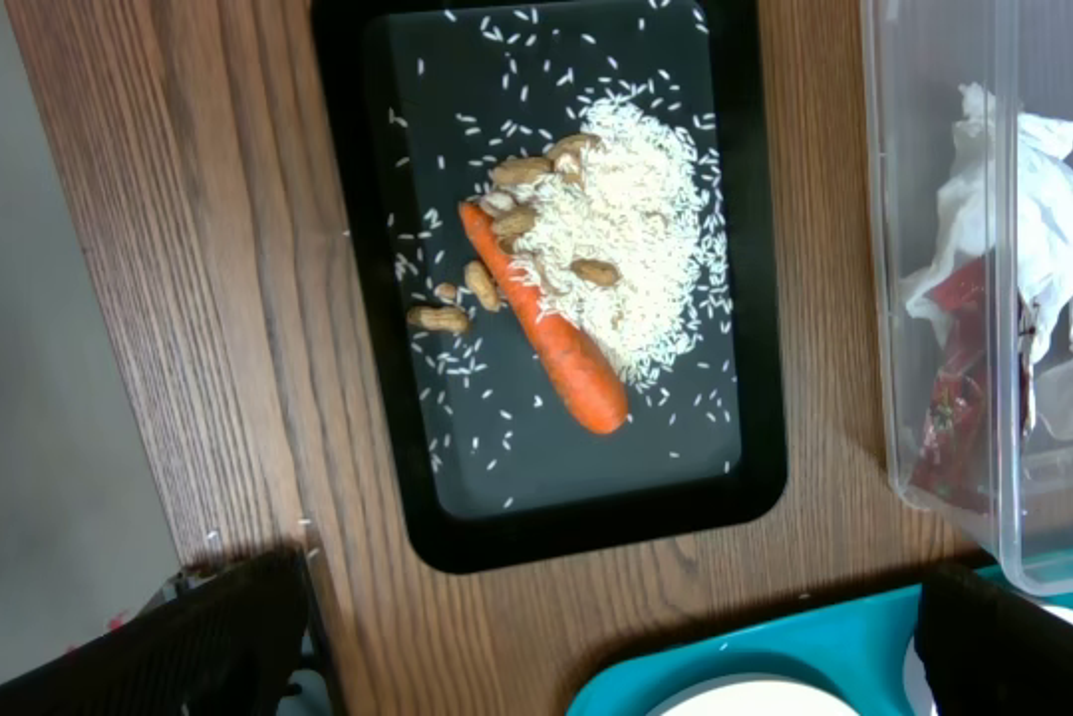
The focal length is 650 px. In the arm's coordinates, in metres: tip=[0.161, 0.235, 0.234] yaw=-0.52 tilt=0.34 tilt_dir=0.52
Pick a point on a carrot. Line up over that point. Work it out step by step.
Carrot: at (583, 376)
Spot straight below the gripper: (528, 350)
Offset right in the image ≈ 0.025 m
Offset up in the image ≈ -0.009 m
Image right, in the arm's axes = (cos(yaw), sin(yaw)) = (cos(-0.52), sin(-0.52)) = (0.868, -0.497)
Image up, in the arm's axes = (-sin(yaw), cos(yaw)) = (0.497, 0.868)
Move = offset right * image right + offset up * image up = 0.025 * (0.868, -0.497) + (-0.009) * (0.497, 0.868) = (0.017, -0.020) m
New position = tip + move = (0.161, 0.235) + (0.017, -0.020) = (0.178, 0.215) m
Length of the move = sqrt(0.017^2 + (-0.020)^2) = 0.026 m
Lined up already (within 0.02 m)? 0.026 >= 0.02, so no
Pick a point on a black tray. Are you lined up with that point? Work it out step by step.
Black tray: at (569, 494)
Spot straight below the gripper: (528, 350)
Offset right in the image ≈ 0.021 m
Offset up in the image ≈ -0.078 m
Image right, in the arm's axes = (cos(yaw), sin(yaw)) = (cos(-0.52), sin(-0.52)) = (0.868, -0.497)
Image up, in the arm's axes = (-sin(yaw), cos(yaw)) = (0.497, 0.868)
Move = offset right * image right + offset up * image up = 0.021 * (0.868, -0.497) + (-0.078) * (0.497, 0.868) = (-0.021, -0.078) m
New position = tip + move = (0.161, 0.235) + (-0.021, -0.078) = (0.140, 0.157) m
Length of the move = sqrt((-0.021)^2 + (-0.078)^2) = 0.081 m
Lined up (within 0.02 m)? 0.081 >= 0.02, so no
